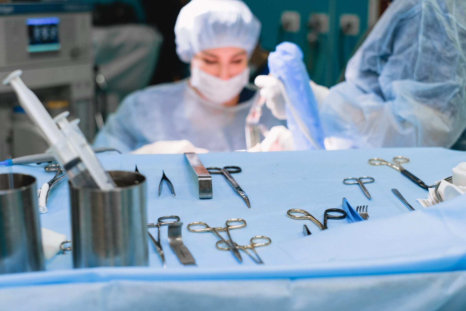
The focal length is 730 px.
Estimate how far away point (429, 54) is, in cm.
133.8
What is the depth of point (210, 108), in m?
2.039
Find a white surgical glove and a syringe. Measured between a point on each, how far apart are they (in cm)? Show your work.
White surgical glove: pixel (169, 148), depth ≈ 166.8 cm
Syringe: pixel (63, 140), depth ≈ 76.0 cm
Difference across the image ≈ 3.1 cm
Depth difference = 166.8 − 76.0 = 90.8 cm
Distance = √(difference across the image² + depth difference²) = √(3.1² + 90.8²) = 90.9 cm
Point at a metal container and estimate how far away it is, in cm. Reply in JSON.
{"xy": [110, 223], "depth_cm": 75.6}
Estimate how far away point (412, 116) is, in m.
1.336
